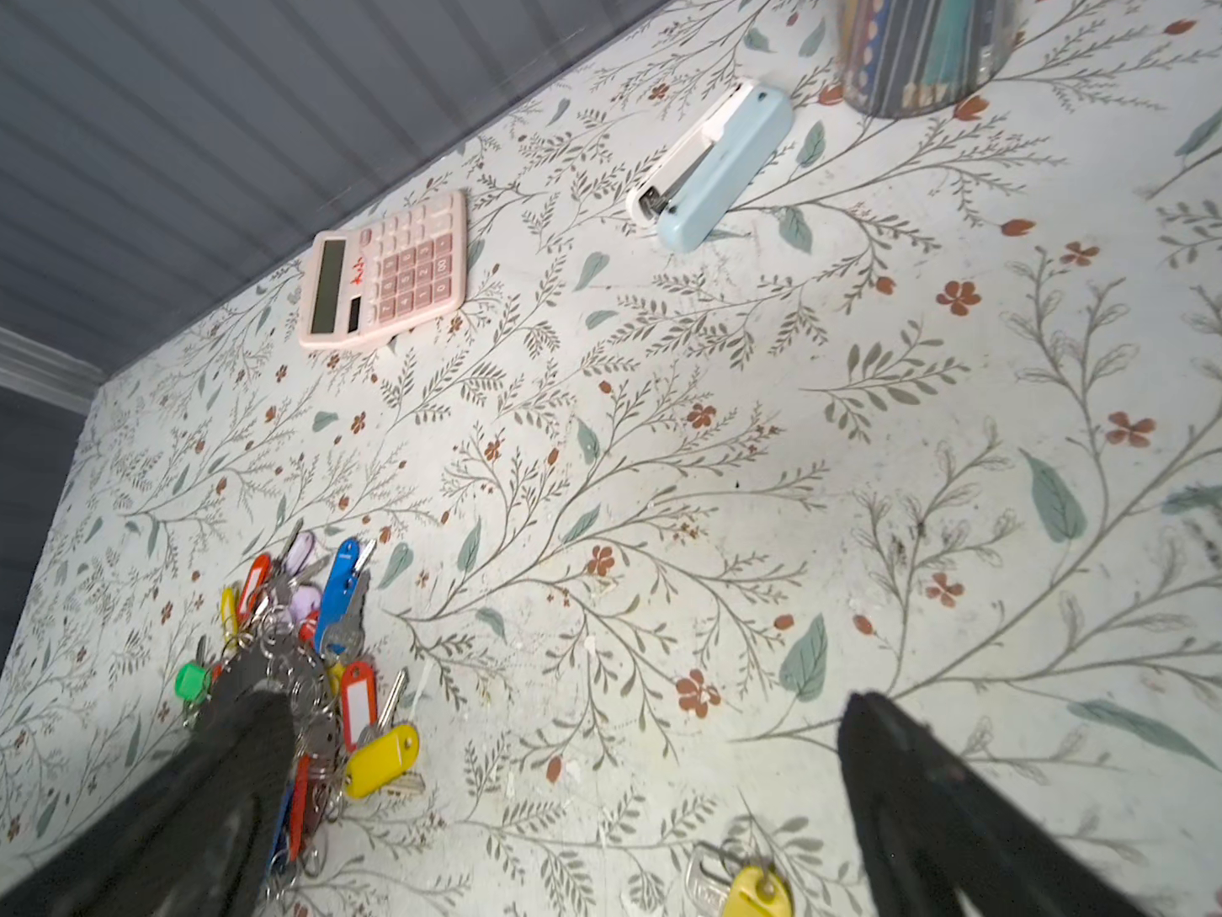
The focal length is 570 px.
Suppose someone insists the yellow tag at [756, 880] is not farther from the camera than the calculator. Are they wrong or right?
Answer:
Right.
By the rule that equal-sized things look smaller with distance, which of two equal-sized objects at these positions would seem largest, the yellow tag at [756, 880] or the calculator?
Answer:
The yellow tag.
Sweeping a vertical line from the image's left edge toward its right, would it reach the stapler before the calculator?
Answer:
No.
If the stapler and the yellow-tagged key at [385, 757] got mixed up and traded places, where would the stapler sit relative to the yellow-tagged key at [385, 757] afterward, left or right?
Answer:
Left.
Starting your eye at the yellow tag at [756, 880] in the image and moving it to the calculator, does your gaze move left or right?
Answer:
Left.
